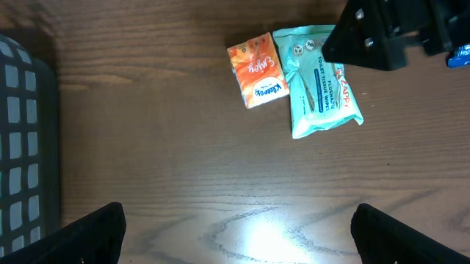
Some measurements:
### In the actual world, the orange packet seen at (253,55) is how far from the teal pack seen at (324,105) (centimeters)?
That's roughly 9.6 cm.

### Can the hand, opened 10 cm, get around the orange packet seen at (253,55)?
Yes

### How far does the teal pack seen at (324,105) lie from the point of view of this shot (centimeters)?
Estimated at 25.8 cm.

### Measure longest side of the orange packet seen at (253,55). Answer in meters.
close to 0.073 m

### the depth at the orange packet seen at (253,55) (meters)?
Depth: 0.271 m.

